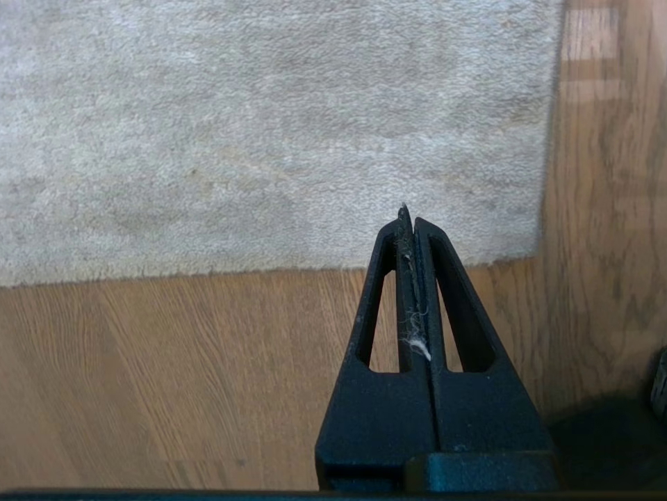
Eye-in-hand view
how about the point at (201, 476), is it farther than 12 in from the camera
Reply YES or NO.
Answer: YES
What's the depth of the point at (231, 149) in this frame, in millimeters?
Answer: 444 mm
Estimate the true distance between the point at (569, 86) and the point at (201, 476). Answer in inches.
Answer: 25.9 in
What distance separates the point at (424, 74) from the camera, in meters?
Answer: 0.390 m
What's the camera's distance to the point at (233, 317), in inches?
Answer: 20.8 in
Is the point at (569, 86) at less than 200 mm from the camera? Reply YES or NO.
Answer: NO
